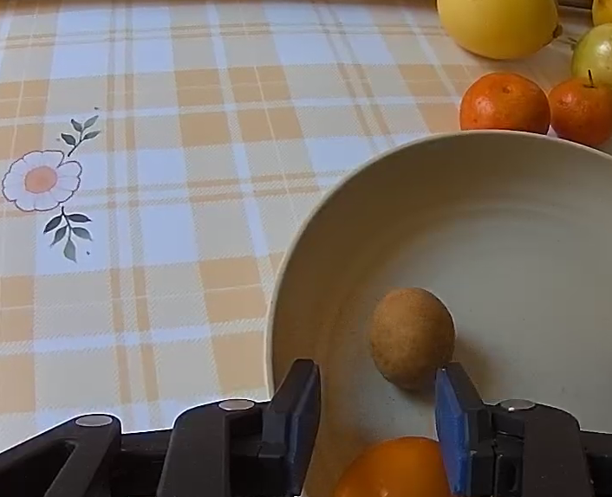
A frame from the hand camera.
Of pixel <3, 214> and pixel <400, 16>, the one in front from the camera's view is pixel <3, 214>.
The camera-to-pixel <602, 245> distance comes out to 239 mm.
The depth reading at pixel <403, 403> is 191 mm.
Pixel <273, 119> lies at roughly 267 mm from the camera.
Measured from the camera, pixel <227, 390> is 192 mm away.
